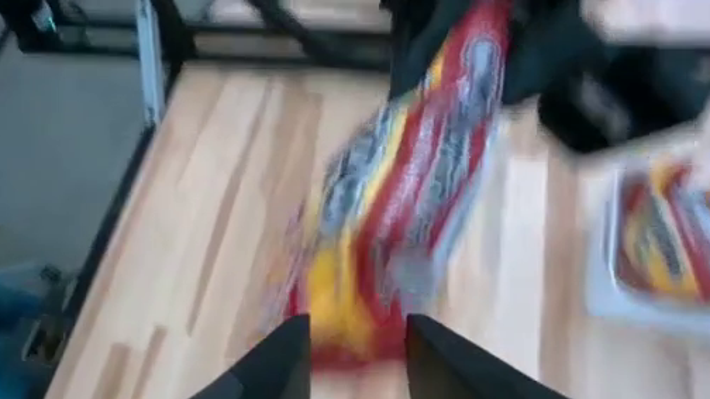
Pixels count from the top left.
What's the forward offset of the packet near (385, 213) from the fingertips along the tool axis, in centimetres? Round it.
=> 3 cm
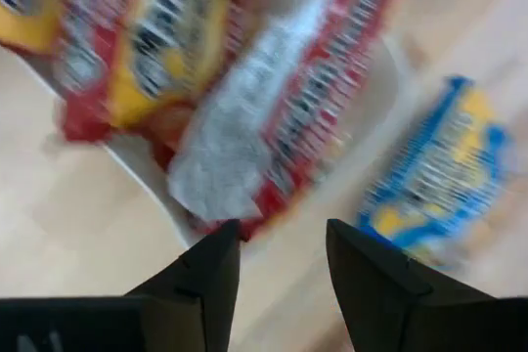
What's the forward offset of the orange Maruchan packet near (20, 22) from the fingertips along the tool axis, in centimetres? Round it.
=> 3 cm
